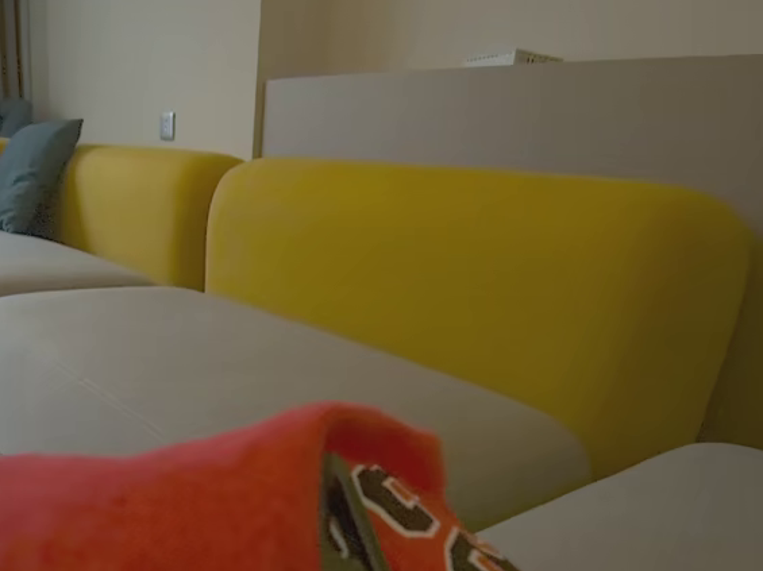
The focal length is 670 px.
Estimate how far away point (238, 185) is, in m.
1.600
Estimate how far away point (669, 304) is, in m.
0.960
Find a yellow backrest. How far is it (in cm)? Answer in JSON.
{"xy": [548, 284], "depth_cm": 101.7}
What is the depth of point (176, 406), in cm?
82.5
